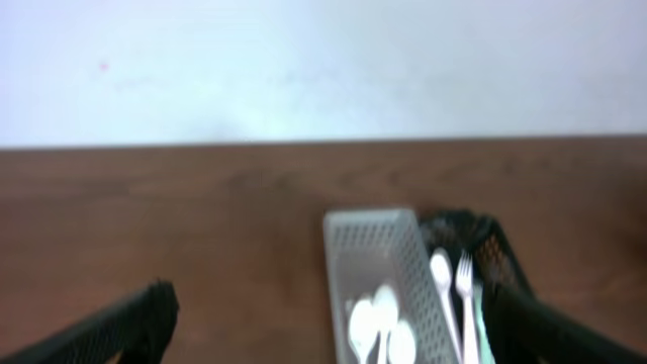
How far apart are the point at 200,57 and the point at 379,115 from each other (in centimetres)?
31.5

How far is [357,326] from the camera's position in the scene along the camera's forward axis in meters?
0.438

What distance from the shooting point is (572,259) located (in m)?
0.530

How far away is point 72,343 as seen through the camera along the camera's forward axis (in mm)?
60

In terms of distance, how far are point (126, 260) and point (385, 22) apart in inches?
19.90

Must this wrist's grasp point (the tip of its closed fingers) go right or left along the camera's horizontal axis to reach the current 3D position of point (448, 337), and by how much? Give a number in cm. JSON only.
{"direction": "right", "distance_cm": 13.5}

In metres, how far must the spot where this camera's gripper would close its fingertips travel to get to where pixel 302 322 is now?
0.378

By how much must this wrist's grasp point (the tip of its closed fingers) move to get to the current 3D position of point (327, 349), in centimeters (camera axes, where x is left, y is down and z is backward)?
(-0.3, 18.2, -32.7)

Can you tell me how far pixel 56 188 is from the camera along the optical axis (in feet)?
1.749

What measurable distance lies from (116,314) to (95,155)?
63.3 centimetres

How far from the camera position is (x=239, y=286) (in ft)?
1.513

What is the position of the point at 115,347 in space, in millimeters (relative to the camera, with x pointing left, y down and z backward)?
(45, 35, -70)

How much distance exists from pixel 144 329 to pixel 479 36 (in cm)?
56.6

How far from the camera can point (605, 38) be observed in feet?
1.726

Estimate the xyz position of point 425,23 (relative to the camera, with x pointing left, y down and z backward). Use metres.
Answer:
(-0.144, -0.230, -0.473)

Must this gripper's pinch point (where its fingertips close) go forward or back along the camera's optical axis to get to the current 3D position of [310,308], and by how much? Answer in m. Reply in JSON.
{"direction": "forward", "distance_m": 0.355}

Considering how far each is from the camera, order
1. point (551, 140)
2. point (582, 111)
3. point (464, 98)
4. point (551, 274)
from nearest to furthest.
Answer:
point (551, 274) < point (464, 98) < point (582, 111) < point (551, 140)

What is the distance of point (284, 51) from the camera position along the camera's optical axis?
0.485 m

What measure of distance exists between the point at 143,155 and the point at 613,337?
2.604 feet

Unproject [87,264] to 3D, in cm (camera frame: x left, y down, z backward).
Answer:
(33.9, 11.7, -46.2)

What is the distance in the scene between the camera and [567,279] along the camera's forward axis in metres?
0.508

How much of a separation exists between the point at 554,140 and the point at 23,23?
93.7cm

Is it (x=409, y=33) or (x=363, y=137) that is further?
(x=363, y=137)

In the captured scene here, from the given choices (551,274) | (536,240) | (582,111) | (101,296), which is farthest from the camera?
(582,111)

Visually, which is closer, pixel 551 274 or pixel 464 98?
pixel 551 274

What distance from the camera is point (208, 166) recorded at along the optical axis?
58.6 cm
